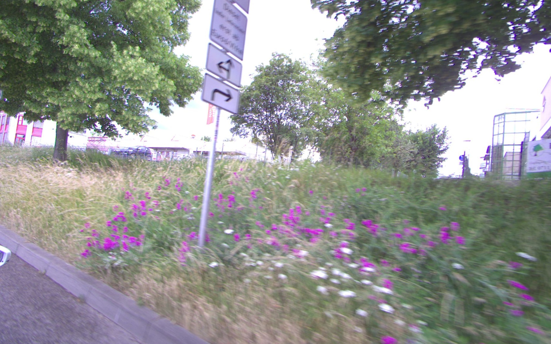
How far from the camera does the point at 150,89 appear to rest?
8151mm

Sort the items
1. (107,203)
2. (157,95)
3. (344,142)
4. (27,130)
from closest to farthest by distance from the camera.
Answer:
(107,203), (157,95), (344,142), (27,130)

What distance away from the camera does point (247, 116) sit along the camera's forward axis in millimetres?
13751

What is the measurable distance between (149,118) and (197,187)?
123 inches

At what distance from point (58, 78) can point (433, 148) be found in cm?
4791

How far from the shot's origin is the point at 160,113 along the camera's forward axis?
46.8ft

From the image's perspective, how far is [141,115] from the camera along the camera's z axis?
8.90 metres

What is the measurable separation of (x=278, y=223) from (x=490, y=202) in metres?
3.93

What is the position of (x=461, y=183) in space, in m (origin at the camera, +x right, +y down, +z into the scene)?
(3.90, 0.08, 5.97)

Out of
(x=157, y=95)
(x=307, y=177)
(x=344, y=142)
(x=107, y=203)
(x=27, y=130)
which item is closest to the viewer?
(x=107, y=203)

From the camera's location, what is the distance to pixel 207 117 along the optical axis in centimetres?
2906

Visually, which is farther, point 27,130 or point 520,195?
point 27,130

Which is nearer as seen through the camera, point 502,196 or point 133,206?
point 133,206

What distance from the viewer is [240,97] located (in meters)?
3.47

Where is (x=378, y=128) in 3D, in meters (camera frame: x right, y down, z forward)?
(6.11, -2.98, 17.05)

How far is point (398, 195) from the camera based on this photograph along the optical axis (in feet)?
16.2

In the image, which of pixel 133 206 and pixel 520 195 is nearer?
pixel 133 206

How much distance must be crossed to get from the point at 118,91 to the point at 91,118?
124 centimetres

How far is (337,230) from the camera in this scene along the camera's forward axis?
4.07m

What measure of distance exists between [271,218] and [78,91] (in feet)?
23.5

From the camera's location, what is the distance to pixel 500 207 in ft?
16.3

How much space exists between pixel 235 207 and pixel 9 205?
4.45 m

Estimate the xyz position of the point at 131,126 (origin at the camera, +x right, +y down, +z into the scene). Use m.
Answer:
(-4.34, -1.53, 8.44)
